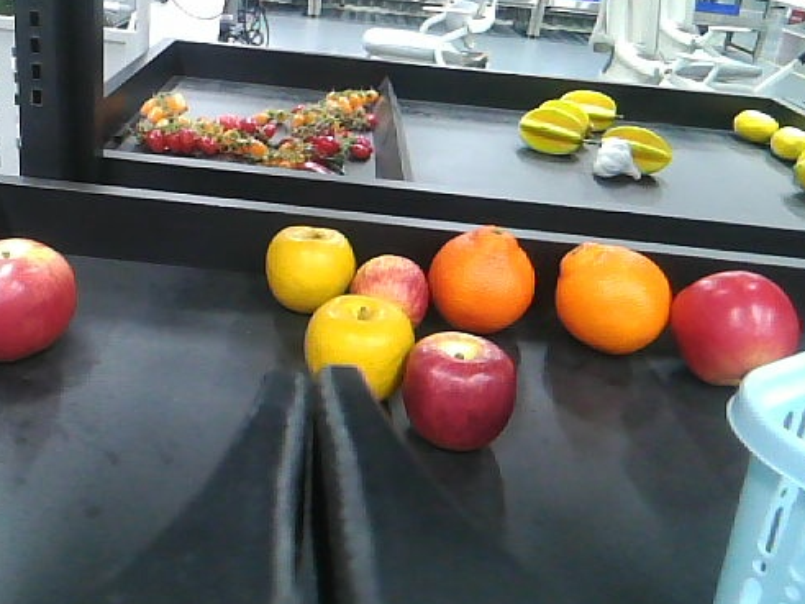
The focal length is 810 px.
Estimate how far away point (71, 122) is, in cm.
82.8
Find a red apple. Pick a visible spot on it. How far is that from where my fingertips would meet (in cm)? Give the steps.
Where the fingertips would meet: at (316, 423), depth ≈ 12.0 cm
Red apple: at (459, 391), depth ≈ 55.3 cm
Ahead = object depth − fingertip depth = 55.3 − 12.0 = 43.3 cm
Right of the fingertips ≈ 9.9 cm
Down from the fingertips ≈ 8.6 cm
Total distance = √(ahead² + right² + down²) = √(43.3² + 9.9² + 8.6²) = 45.2 cm
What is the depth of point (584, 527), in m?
0.517
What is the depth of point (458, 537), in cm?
7.5
